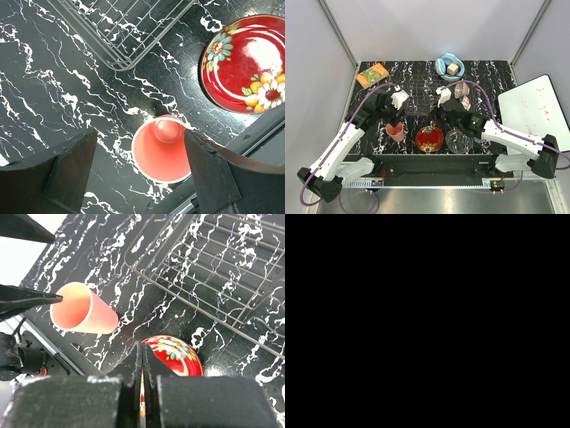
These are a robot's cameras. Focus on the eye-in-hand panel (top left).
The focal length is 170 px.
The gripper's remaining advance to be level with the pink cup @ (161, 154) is 5 centimeters.
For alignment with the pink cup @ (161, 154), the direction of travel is right.
